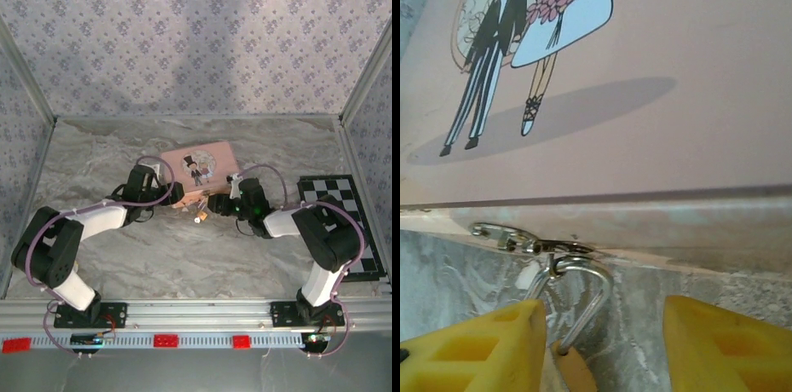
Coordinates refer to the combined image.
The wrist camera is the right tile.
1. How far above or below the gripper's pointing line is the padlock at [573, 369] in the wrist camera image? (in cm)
down by 5.9
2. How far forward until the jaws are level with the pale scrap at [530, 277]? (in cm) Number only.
7.3
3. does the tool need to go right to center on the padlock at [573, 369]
no
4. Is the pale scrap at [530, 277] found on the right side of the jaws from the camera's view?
no
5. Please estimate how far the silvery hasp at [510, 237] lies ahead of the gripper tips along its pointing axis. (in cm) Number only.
0.7
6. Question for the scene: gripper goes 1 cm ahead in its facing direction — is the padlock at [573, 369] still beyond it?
yes
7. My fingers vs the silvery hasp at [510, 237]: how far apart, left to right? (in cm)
left by 2.6
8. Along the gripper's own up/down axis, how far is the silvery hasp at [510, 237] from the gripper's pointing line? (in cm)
up by 2.1
